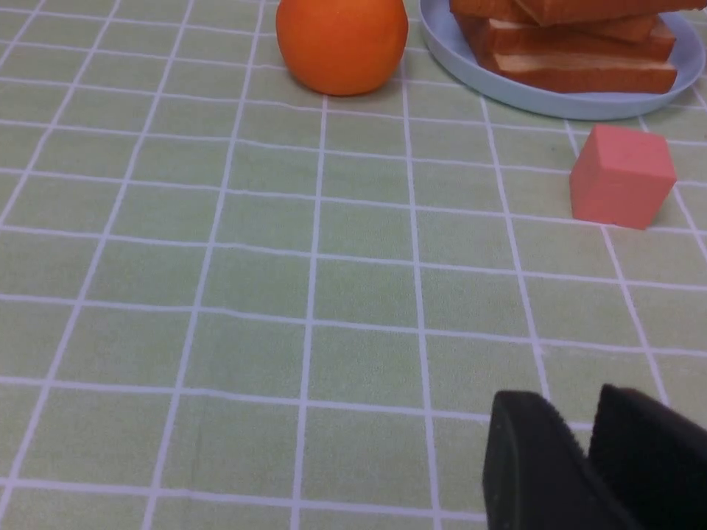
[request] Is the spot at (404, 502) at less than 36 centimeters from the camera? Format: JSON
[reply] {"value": true}
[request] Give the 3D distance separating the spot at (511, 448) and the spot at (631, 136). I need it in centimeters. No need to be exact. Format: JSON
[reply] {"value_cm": 27}
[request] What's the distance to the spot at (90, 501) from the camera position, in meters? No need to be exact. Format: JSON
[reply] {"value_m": 0.21}
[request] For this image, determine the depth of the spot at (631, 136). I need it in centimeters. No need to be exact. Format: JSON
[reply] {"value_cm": 33}
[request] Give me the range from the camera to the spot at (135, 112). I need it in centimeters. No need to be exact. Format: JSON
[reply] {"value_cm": 36}
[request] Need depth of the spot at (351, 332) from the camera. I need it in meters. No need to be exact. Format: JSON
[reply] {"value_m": 0.27}
